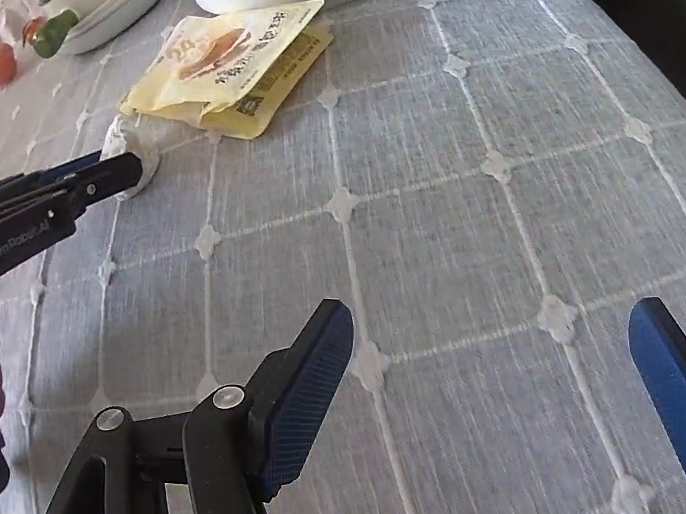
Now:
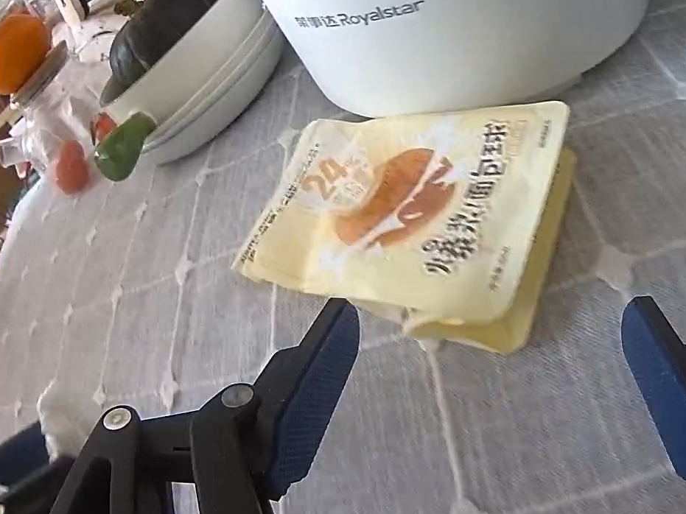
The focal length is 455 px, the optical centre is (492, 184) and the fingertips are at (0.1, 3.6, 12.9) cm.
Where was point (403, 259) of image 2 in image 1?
[205, 80]
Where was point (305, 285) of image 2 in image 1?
[154, 104]
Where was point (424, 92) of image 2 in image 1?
out of view
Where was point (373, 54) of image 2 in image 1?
out of view
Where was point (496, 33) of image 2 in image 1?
out of view
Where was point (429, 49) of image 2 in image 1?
out of view
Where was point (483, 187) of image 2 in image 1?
[261, 45]
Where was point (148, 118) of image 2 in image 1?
[74, 14]
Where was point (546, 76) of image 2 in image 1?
out of view
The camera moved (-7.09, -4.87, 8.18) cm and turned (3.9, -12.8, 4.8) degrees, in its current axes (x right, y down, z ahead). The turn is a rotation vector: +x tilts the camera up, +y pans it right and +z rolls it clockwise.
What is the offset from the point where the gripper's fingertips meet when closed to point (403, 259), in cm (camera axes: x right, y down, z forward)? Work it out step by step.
In image 1: (205, 80)
Lens distortion: too large to triangulate
Depth: about 12.9 cm
Right of the camera = (x - centre x) * depth / focal length = (403 - 492) * 12.9 / 455 = -2.5 cm
Down from the camera = (y - centre y) * depth / focal length = (259 - 184) * 12.9 / 455 = 2.1 cm
From the fingertips = (right, down, depth) - fingertips = (-2.5, 2.1, 12.9) - (0.1, 3.6, 12.9) = (-2.6, -1.5, 0.0) cm
Between the fingers? maybe
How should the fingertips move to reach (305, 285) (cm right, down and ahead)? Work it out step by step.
In image 1: (154, 104)
Lens distortion: too large to triangulate
Depth: about 13.8 cm
Right of the camera: about -6.2 cm
Down from the camera: about 3.3 cm
From the fingertips = (right, down, depth) - fingertips = (-6.2, 3.3, 13.8) - (0.1, 3.6, 12.9) = (-6.3, -0.3, 0.9) cm
Between the fingers? no
